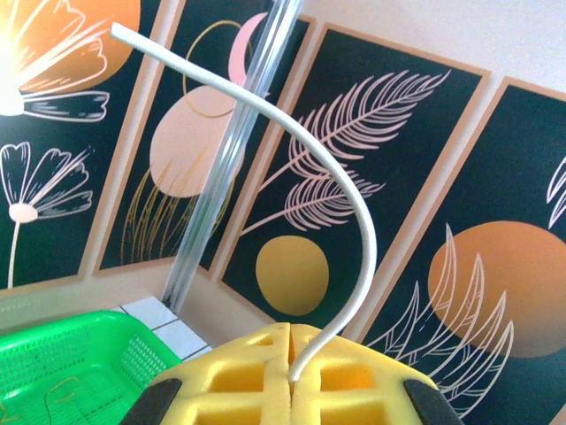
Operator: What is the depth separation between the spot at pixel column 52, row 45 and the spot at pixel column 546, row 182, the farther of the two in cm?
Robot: 11.2 cm
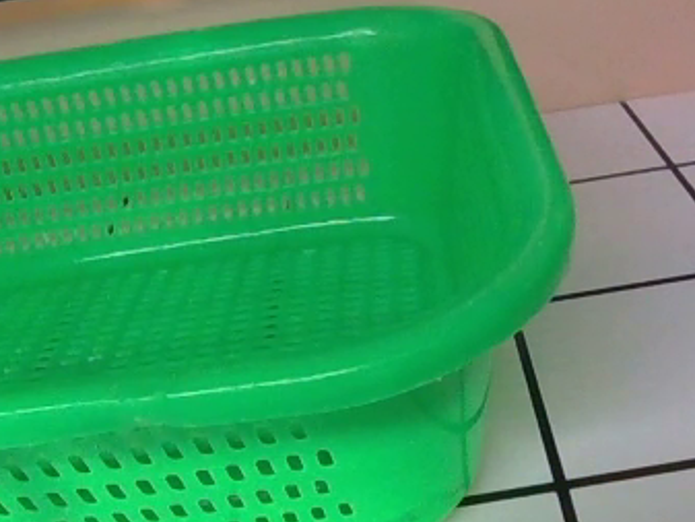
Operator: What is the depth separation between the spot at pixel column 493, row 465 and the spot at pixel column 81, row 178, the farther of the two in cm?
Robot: 15.0 cm
